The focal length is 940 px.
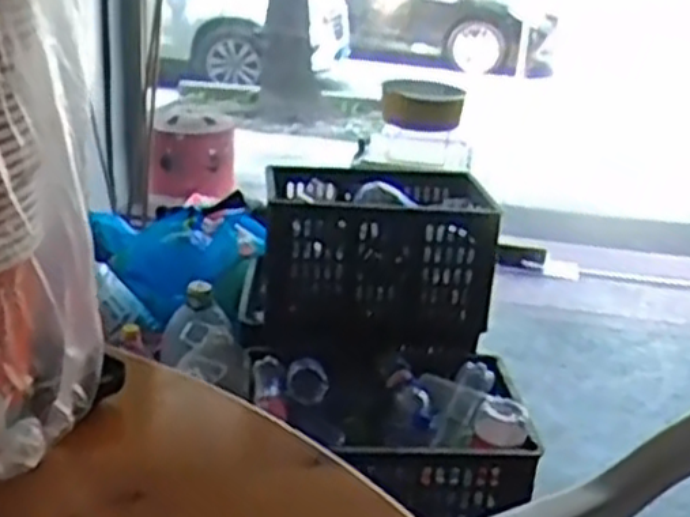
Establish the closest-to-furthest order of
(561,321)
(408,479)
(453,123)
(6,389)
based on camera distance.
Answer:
(6,389) → (408,479) → (453,123) → (561,321)

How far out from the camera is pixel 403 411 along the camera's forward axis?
1.61m

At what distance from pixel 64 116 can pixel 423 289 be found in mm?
1315

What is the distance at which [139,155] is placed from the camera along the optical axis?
2.88 meters

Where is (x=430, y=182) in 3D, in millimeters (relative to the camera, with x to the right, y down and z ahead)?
(175, -154, 1914)

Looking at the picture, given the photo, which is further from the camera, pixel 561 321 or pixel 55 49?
pixel 561 321

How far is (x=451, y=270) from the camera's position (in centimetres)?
174.8

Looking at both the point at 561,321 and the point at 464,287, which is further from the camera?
the point at 561,321

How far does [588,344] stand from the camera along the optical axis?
2597 millimetres

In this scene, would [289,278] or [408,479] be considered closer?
[408,479]

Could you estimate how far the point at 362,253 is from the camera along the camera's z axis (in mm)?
1752

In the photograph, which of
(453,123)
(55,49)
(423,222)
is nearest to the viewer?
(55,49)

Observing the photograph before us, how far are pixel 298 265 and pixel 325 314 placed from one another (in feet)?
0.37

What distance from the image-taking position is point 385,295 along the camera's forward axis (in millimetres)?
1793

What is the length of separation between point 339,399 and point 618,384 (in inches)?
41.25

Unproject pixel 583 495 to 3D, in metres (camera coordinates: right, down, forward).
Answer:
(0.220, 0.220, 0.862)

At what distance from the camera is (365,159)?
2.44m

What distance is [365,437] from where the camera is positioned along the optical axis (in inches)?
62.41

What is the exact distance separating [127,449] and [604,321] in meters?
2.33

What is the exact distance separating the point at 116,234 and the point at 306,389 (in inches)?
43.28

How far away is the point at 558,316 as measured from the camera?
279.8 centimetres

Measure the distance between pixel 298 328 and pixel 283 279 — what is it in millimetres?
98

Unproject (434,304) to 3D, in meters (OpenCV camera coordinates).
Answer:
(0.171, 0.087, 1.786)
